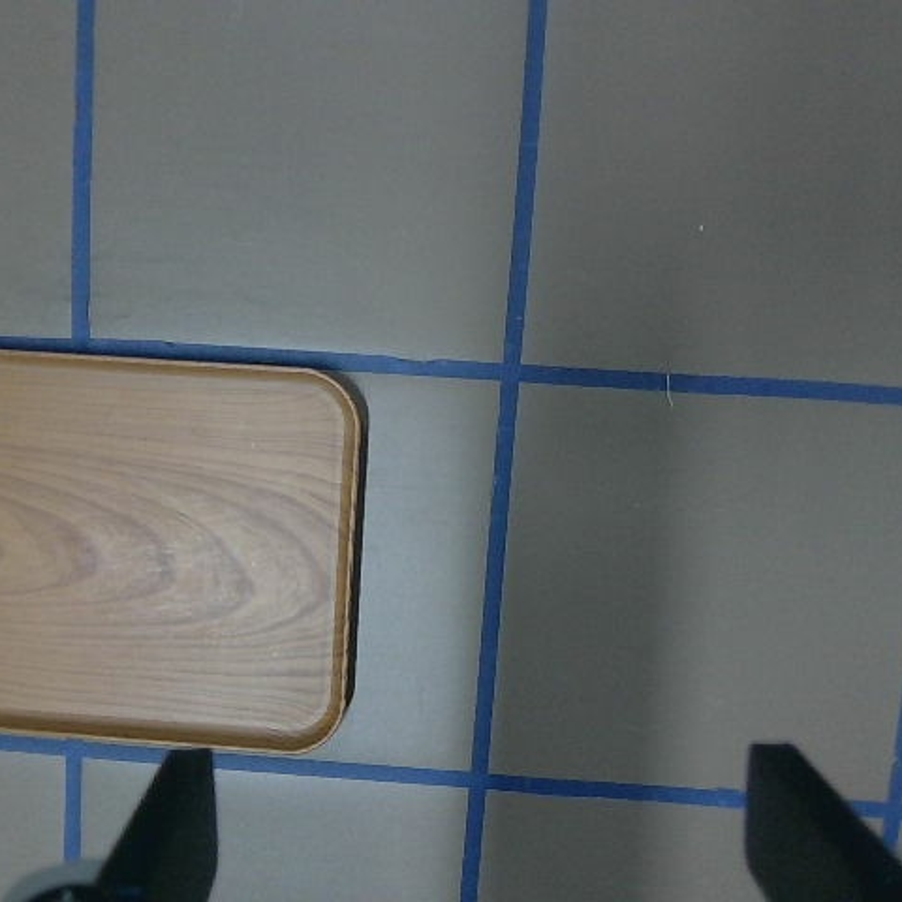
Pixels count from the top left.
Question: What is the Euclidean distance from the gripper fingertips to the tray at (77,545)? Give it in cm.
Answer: 40.2 cm.

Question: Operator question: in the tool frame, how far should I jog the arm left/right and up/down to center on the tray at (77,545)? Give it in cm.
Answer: Left 20.4 cm and down 3.3 cm.

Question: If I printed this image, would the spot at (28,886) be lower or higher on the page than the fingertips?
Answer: Lower.

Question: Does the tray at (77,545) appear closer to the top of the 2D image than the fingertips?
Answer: Yes.

